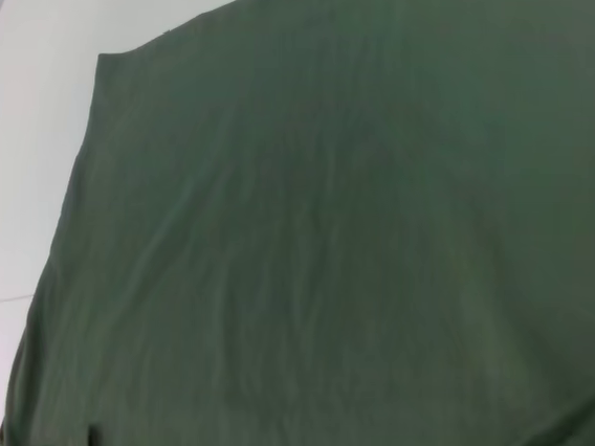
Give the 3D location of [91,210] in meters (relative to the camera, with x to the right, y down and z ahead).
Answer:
(-0.186, -0.011, 0.580)

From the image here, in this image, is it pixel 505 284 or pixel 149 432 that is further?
pixel 149 432

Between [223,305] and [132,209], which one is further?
[132,209]

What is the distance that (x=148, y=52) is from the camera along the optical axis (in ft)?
2.153

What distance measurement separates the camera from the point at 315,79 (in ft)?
1.605

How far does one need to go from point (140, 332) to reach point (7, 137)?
0.401 metres

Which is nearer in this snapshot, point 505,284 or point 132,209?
point 505,284

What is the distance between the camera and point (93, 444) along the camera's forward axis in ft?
1.452

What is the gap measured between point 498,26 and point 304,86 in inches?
5.94

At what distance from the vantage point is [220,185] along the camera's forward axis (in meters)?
0.495

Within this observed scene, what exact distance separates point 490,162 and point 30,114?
1.876 feet

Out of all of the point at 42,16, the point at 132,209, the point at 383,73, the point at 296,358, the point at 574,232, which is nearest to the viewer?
the point at 574,232

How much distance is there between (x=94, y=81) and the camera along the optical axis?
693 millimetres

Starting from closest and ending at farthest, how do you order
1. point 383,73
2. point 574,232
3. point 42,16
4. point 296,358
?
point 574,232, point 296,358, point 383,73, point 42,16

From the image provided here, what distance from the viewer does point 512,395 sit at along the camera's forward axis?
299mm

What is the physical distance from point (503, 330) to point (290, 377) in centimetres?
12.8

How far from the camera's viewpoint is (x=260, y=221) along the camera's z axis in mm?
452

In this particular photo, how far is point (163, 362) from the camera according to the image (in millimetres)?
442

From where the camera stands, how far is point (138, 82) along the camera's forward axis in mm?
640

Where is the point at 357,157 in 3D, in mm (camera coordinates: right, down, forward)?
(41, -44, 427)

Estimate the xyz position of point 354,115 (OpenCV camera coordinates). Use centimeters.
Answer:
(4.0, -7.6, 44.7)

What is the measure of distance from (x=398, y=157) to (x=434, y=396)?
0.156 meters

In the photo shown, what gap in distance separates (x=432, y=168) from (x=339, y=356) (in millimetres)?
127
